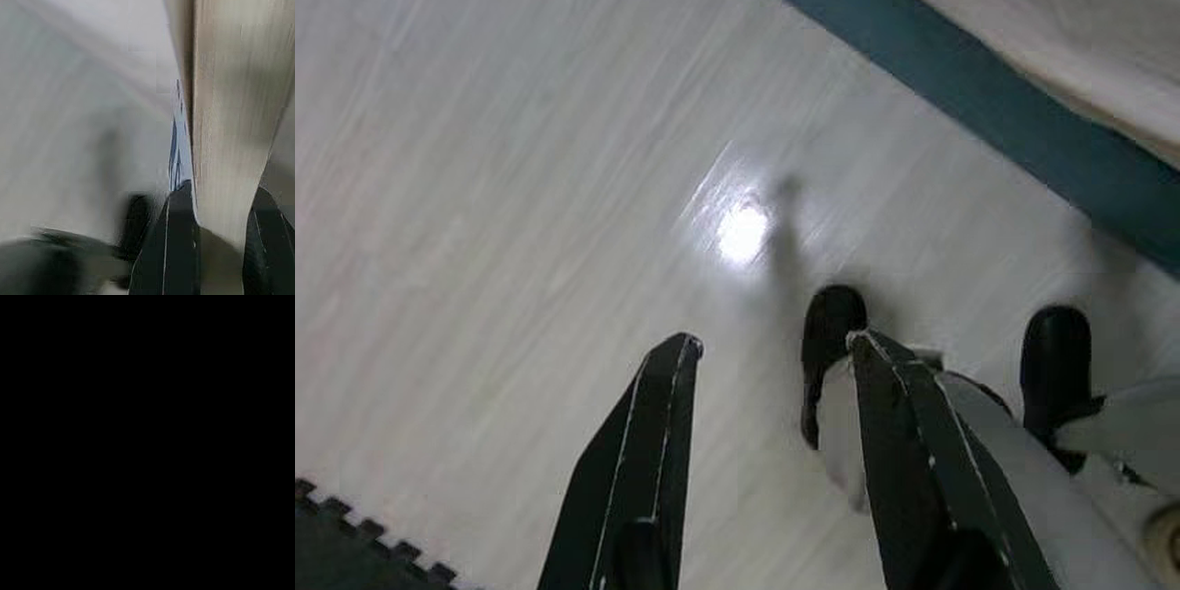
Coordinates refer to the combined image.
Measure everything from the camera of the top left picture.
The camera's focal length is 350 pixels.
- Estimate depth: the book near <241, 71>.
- About 69 millimeters
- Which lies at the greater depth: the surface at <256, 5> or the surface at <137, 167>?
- The surface at <137, 167>
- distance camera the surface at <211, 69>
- About 70 millimeters
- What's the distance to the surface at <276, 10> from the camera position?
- About 65 millimeters
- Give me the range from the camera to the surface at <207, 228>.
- About 78 millimeters
